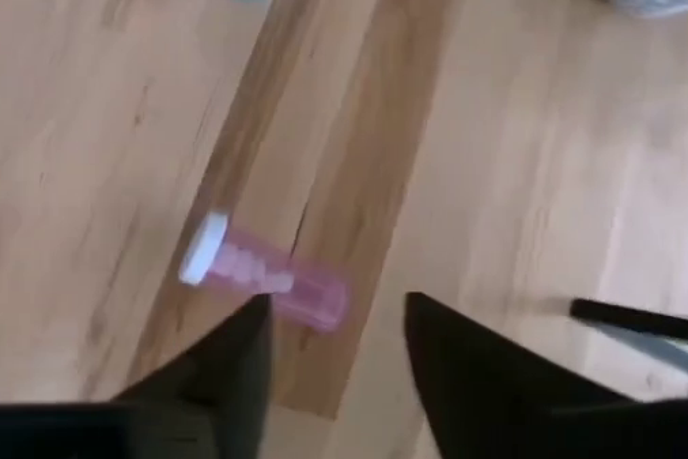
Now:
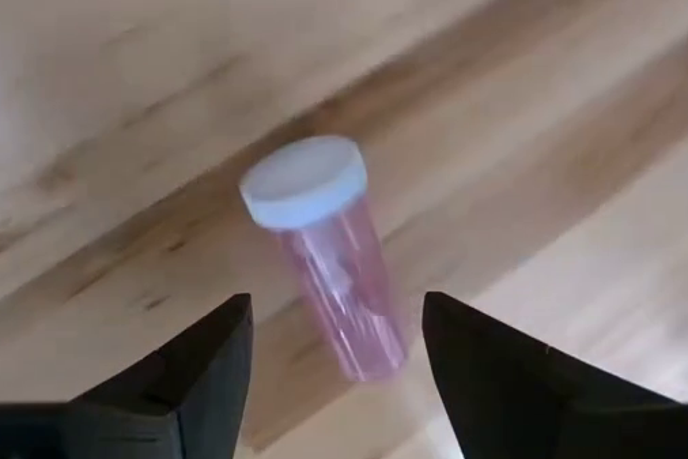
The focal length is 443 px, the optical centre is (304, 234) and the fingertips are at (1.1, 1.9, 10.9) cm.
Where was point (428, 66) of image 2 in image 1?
[233, 145]
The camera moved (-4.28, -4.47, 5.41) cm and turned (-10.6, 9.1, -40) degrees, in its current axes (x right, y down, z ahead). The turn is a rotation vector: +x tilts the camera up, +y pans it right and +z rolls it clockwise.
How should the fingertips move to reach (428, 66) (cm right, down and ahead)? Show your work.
In image 1: (233, 145)
Lens distortion: small
With the camera's turn undone = (233, 145) rotated by (10.6, -9.1, 40) degrees = (268, 5)
Shift in x = 268 - 428 = -160 px
Pixels from centre = 268 - 304 = -36 px
Depth = (focal length * move right - pixels from centre * move ahead) / shift = (443 * (-4.28) - (-36) * 5.41) / (-160) = (-1896.04 - (-194.76)) / (-160) = -1701.28 / (-160) = 10.6 cm
Right of the camera = (x - centre x) * depth / focal length = (428 - 304) * 10.6 / 443 = 3.0 cm
Down from the camera = (y - centre y) * depth / focal length = (66 - 234) * 10.6 / 443 = -4.0 cm
From the fingertips = (right, down, depth) - fingertips = (3.0, -4.0, 10.6) - (1.1, 1.9, 10.9) = (1.9, -5.9, -0.3) cm
Would closing now pinch that exact spot? no
